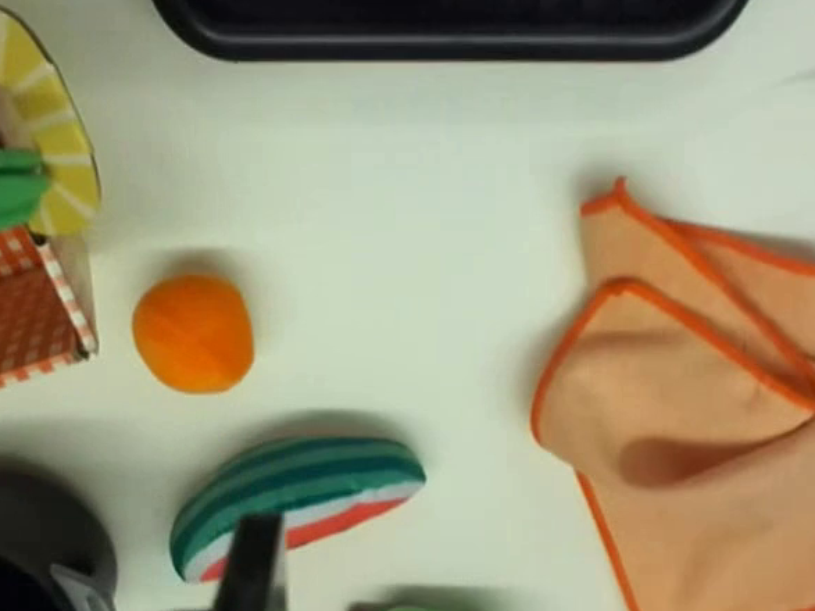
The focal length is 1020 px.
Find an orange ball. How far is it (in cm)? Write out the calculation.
Location: (193, 327)
Edge pixels: (183, 277), (202, 392)
Apparent span = √((202 - 183)² + (392 - 277)²) = 117 px
Actual span ≈ 5.2 cm
Distance = focal length × actual span / apparent span = 1020 × 5.2 / 117 = 45.3 cm
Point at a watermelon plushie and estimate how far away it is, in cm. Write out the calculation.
Location: (324, 479)
Edge pixels: (171, 537), (406, 448)
Apparent span = √((406 - 171)² + (537 - 448)²) = 251 px
Actual span ≈ 12.4 cm
Distance = focal length × actual span / apparent span = 1020 × 12.4 / 251 = 50.4 cm
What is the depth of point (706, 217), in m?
0.46
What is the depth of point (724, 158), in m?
0.45
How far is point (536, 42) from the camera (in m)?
0.41
